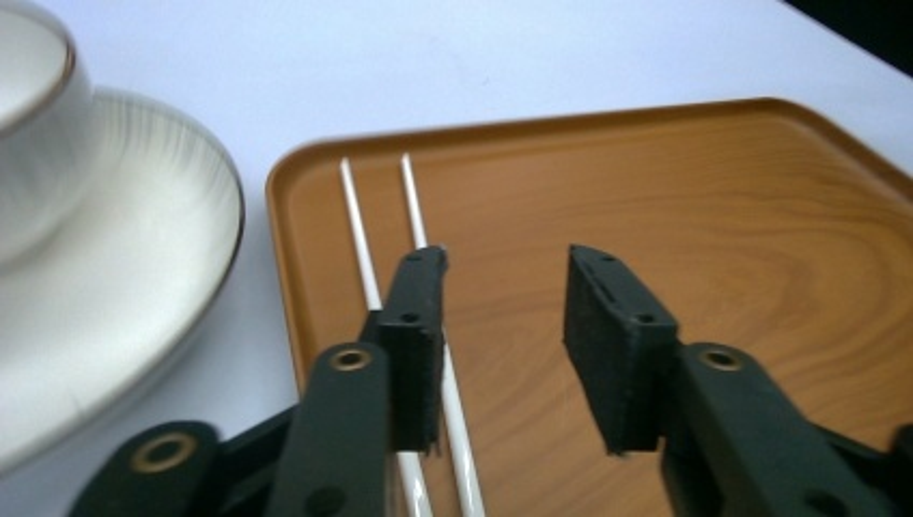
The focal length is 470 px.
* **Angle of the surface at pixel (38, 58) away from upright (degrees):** 34
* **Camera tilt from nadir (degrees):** 41
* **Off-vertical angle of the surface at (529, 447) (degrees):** 90
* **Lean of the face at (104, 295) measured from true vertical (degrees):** 87
